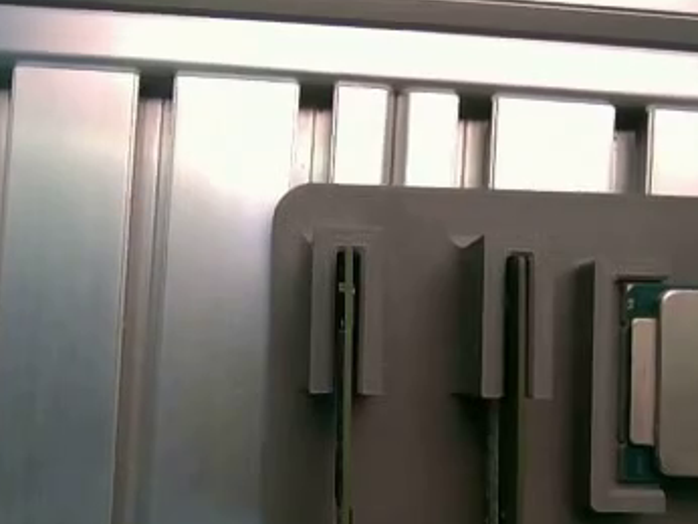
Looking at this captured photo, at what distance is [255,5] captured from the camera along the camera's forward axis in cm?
20.7

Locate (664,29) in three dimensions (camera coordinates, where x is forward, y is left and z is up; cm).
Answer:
(21.6, -8.1, 5.9)

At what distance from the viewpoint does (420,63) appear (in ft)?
0.68

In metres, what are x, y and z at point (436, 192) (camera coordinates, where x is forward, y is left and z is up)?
(0.195, -0.021, 0.016)

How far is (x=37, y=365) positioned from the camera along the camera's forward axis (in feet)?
0.62

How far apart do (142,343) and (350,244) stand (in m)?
0.06

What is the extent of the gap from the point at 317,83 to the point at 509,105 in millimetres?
48

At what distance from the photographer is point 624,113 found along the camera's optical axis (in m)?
0.21

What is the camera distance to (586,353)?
0.18 m

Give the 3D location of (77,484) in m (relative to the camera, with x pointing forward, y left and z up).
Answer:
(0.185, 0.066, -0.054)

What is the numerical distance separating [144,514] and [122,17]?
124mm

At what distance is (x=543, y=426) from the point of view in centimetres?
18.6

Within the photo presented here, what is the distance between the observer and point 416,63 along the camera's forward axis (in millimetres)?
207

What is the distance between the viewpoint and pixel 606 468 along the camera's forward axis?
0.583ft

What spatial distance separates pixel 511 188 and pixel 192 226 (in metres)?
0.08

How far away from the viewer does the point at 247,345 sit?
19.1cm

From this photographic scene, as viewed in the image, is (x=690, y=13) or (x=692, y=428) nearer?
(x=692, y=428)

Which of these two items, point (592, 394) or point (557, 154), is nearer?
point (592, 394)

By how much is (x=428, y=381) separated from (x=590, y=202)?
5.9 centimetres

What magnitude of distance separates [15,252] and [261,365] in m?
0.07

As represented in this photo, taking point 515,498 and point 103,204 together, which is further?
point 103,204

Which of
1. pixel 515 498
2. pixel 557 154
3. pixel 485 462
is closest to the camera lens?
pixel 515 498

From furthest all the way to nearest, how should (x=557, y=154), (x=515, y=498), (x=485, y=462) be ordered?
1. (x=557, y=154)
2. (x=485, y=462)
3. (x=515, y=498)
